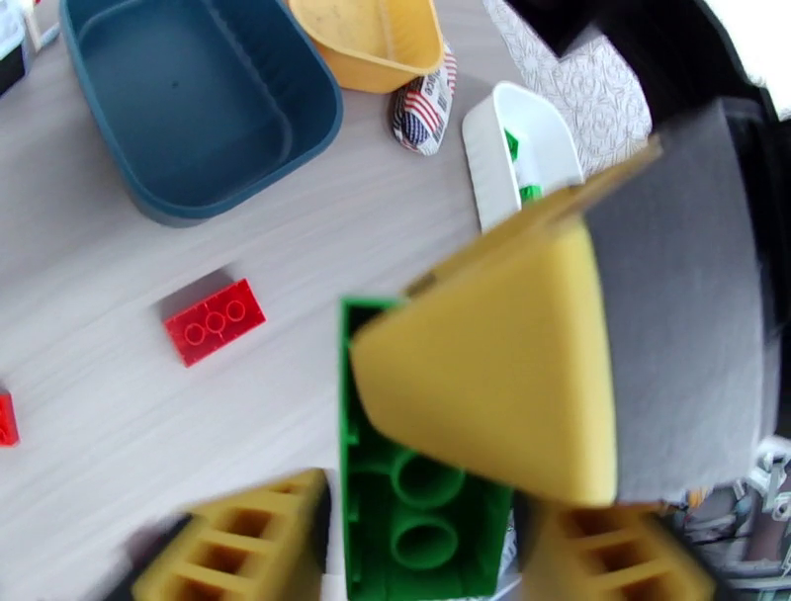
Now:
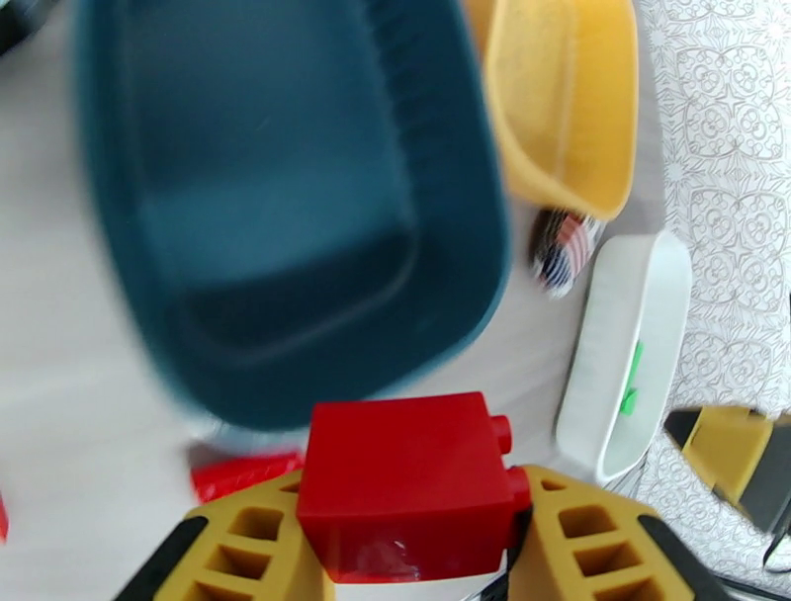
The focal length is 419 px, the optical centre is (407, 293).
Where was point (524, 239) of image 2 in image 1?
[383, 121]
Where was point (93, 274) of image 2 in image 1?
[83, 190]
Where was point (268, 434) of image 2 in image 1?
[195, 208]
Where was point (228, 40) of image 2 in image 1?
[142, 51]
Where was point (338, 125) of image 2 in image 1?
[218, 77]
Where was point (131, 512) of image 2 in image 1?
[120, 376]
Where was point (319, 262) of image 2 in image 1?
[225, 153]
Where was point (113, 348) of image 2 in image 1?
[99, 234]
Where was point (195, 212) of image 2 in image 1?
[142, 139]
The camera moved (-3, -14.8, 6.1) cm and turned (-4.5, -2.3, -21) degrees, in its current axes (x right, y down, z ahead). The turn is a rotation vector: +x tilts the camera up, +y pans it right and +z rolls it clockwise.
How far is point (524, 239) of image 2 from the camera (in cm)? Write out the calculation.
Same point in image 1: (383, 121)
Lens distortion: too large to triangulate
Estimated depth ≈ 30.4 cm
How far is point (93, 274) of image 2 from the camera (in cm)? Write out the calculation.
Same point in image 1: (83, 190)
Lens distortion: too large to triangulate
Estimated depth ≈ 14.0 cm
